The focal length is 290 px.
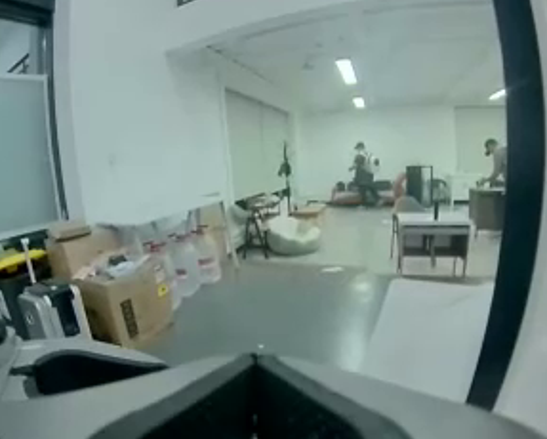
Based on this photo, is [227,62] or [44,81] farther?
[227,62]

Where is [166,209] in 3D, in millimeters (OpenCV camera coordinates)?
(-861, -84, 2229)

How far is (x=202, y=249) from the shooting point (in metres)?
2.507

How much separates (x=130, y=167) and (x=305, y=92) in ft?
14.059

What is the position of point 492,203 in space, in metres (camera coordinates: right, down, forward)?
(3.344, -0.241, 3.807)

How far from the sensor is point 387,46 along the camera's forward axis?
320.2 cm

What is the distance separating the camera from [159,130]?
270.8 centimetres

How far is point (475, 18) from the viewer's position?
224.8 centimetres

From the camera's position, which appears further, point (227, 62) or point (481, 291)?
point (227, 62)

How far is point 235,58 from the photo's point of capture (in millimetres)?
3690

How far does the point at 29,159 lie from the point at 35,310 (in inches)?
53.02

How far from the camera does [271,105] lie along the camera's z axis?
209.67 inches

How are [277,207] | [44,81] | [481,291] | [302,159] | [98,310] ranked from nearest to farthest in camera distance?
[481,291] → [98,310] → [44,81] → [277,207] → [302,159]

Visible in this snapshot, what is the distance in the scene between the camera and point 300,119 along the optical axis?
618.2 cm

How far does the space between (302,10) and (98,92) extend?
1826 mm

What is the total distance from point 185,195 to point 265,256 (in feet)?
4.795

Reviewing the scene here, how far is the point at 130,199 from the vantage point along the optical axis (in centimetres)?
239.1
